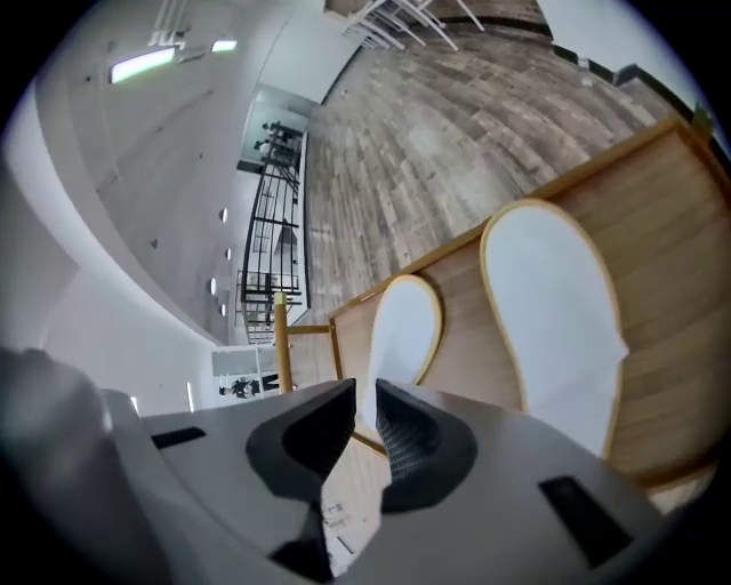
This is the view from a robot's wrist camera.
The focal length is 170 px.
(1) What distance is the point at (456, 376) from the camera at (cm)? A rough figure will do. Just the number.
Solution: 17
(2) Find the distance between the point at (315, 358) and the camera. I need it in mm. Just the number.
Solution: 2327
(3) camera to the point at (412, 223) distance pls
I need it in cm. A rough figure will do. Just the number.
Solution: 106
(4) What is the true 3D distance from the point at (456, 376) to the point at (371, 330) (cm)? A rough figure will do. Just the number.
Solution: 16
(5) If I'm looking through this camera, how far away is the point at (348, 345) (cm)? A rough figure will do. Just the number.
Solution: 36
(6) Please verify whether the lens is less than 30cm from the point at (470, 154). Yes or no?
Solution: no
